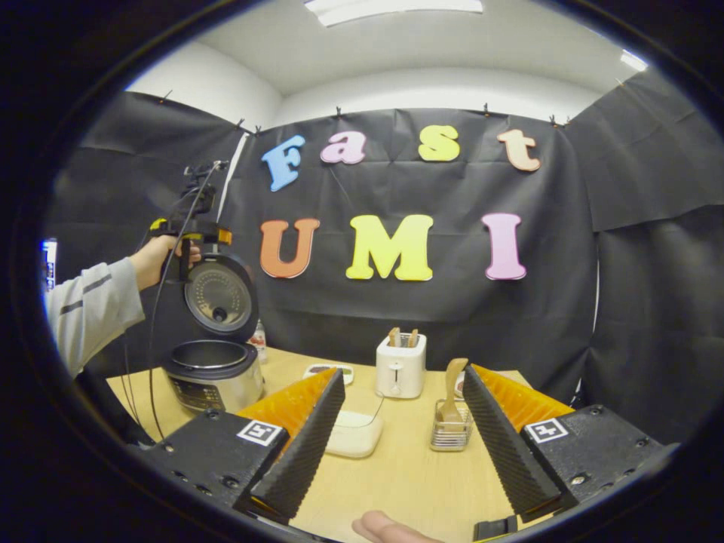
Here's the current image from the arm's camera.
Of the bottle at (259, 339) and the rice cooker at (212, 373), the more remote from the camera is the bottle.
The wooden spoon at (454, 373) sits 0.355 meters from the camera.
The camera sees the white rice container at (355, 434) at a depth of 0.365 meters.
The white toaster at (400, 366) is at a depth of 0.581 meters.
Between the surface at (225, 407) and the surface at (484, 223), the one closer to the camera is the surface at (225, 407).
Of the two, the surface at (391, 291) and the surface at (250, 223), the one nearest the camera is the surface at (391, 291).
The camera is separated from the surface at (536, 211) by 0.802 meters.
From the lens, the surface at (511, 329) is about 0.786 meters away.
